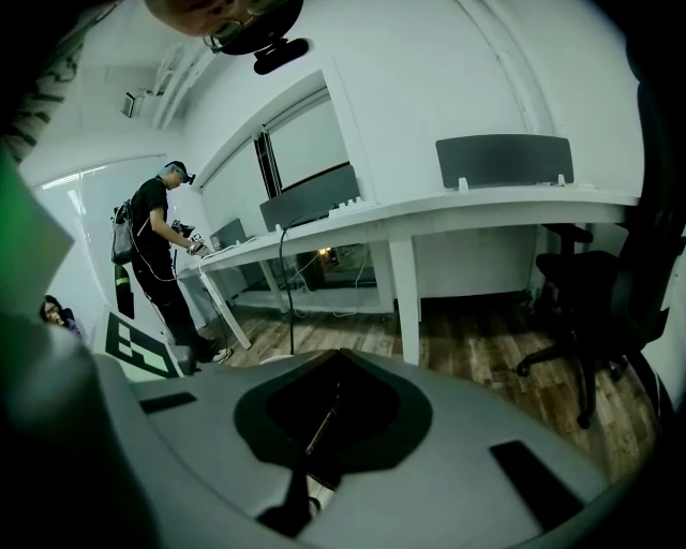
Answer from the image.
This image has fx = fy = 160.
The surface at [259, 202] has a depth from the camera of 140.0 cm.
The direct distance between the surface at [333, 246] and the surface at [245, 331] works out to 145.2 cm.
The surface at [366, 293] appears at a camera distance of 140.0 cm.
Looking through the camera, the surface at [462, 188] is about 61.2 cm away.
